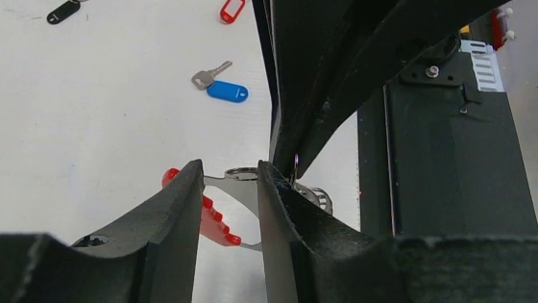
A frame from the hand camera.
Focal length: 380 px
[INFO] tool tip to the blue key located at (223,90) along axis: 22cm
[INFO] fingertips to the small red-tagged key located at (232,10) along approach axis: 34cm
